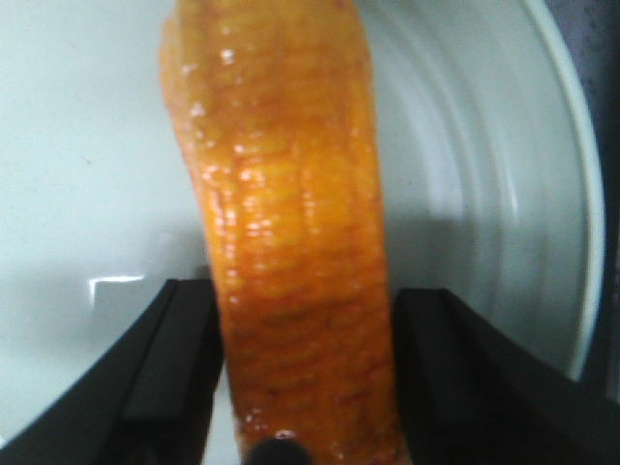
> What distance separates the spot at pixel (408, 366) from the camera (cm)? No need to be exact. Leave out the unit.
9
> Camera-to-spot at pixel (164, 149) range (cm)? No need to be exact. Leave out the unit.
12
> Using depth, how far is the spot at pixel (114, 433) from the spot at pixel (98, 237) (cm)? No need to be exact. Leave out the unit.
7
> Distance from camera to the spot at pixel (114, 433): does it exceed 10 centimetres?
no
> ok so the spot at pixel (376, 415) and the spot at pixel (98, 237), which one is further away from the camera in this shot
spot at pixel (98, 237)
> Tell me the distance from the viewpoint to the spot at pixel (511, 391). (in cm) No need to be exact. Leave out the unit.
7
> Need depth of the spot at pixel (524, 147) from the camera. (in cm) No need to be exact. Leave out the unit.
11
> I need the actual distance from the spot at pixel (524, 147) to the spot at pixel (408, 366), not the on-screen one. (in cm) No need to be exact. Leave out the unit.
6
